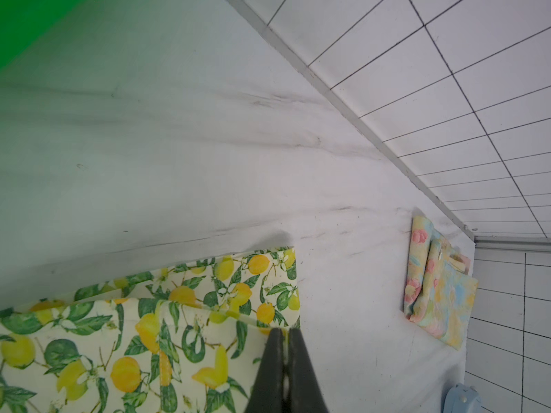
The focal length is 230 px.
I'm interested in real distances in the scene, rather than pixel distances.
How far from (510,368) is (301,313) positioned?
63.1 cm

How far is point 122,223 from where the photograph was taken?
0.207 m

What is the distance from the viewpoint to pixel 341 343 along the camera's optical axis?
0.341 m

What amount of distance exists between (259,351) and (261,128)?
226 mm

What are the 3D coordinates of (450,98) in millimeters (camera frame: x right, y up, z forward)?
(254, 147, 332)

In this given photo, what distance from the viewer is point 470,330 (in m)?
0.628

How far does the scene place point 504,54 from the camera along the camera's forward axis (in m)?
0.266

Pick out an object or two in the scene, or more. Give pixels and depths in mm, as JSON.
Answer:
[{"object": "pastel flowered skirt", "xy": [441, 286], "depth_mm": 472}, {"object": "lemon skirt", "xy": [118, 339], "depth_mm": 177}]

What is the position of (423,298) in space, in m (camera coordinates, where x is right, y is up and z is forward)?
(0.269, -0.157, 0.416)

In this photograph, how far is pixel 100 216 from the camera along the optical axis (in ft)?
0.653

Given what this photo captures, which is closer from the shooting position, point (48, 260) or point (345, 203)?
point (48, 260)

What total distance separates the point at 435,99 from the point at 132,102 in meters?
0.393

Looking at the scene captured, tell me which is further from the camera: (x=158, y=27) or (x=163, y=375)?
(x=158, y=27)

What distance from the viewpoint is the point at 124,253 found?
8.14 inches

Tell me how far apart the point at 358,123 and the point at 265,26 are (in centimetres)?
19.3

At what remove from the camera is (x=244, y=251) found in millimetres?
266

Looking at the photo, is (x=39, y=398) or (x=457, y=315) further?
(x=457, y=315)

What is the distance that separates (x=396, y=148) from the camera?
44.3 centimetres
